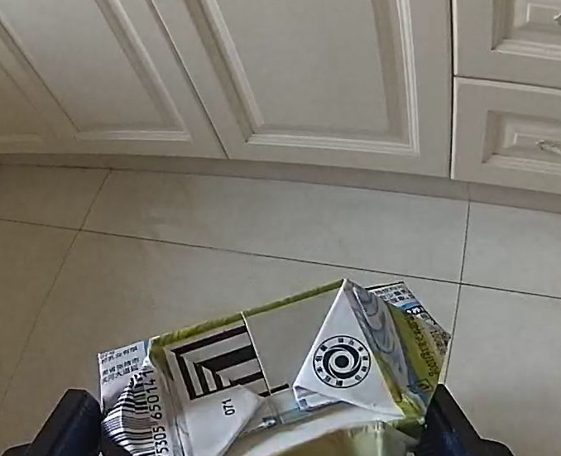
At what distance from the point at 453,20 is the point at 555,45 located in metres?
0.135

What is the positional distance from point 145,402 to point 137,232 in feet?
3.121

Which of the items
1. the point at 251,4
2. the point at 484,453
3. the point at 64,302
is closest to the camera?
the point at 484,453

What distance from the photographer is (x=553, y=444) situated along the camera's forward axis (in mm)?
633

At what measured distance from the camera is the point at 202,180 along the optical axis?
104.5 centimetres

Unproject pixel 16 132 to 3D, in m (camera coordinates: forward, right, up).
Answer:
(1.078, -0.617, 0.235)

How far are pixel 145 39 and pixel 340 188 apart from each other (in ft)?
1.463

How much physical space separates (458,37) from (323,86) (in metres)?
0.225

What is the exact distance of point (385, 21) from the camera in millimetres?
604

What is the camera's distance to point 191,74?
0.785 meters

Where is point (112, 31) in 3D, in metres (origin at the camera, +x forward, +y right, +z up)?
(0.739, -0.261, 0.316)

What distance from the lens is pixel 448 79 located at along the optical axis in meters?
0.652

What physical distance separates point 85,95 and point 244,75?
0.345 metres

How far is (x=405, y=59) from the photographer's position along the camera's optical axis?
0.647 meters

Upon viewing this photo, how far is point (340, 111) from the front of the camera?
2.542ft

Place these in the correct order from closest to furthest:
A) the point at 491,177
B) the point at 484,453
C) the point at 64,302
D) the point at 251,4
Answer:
the point at 484,453
the point at 251,4
the point at 491,177
the point at 64,302

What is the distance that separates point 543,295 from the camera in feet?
2.493

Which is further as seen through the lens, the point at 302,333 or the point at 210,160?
the point at 210,160

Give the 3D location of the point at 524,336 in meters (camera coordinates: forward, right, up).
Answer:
(0.734, 0.389, -0.166)

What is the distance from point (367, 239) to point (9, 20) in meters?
0.748

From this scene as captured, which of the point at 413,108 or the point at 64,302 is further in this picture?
the point at 64,302

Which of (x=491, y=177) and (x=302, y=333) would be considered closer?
(x=302, y=333)

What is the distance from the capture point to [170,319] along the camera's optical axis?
89.0 centimetres
